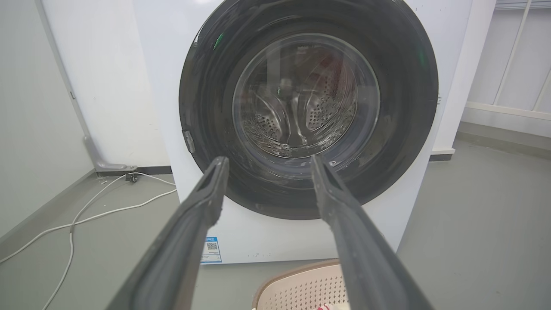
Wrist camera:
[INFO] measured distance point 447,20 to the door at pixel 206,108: 0.480 metres
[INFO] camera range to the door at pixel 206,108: 0.406 metres
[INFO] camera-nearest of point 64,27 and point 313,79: Point 313,79
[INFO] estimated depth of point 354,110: 0.491 metres
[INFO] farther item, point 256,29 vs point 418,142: Point 418,142
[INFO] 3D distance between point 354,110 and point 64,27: 1.216 metres
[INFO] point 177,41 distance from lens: 0.376 metres
